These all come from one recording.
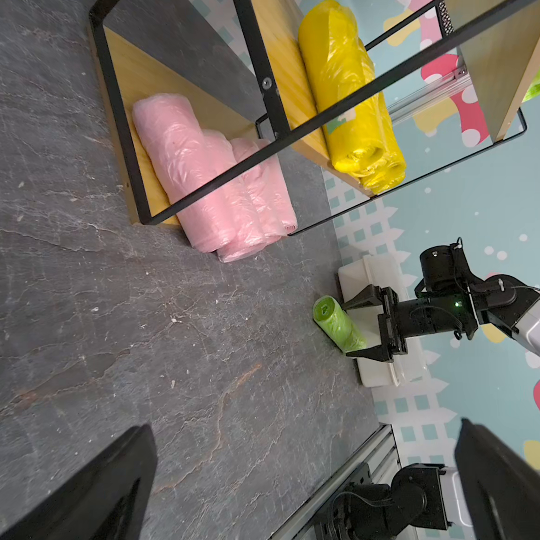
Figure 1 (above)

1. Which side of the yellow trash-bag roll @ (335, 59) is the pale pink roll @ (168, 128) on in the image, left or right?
left
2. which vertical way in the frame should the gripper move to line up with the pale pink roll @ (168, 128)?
up
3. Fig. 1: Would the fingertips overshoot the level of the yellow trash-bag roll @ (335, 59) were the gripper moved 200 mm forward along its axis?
nope
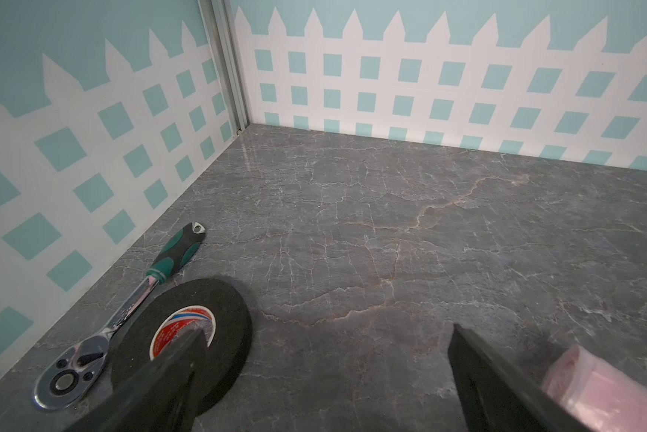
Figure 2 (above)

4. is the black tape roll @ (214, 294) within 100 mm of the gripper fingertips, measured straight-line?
nope
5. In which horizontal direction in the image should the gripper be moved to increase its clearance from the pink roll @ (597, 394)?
left
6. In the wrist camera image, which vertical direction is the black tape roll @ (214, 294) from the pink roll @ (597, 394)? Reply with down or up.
up
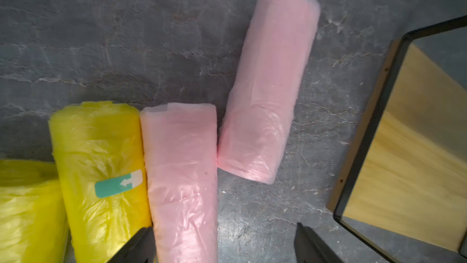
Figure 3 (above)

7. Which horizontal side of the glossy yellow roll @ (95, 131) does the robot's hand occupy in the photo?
right
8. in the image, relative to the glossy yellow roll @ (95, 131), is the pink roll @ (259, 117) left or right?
right
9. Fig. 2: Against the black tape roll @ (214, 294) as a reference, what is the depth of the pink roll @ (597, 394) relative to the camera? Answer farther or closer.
closer
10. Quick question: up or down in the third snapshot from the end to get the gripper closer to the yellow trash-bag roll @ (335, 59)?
up
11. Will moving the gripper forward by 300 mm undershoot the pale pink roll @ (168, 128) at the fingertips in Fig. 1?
nope
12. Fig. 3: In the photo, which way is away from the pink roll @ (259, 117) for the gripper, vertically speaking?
down
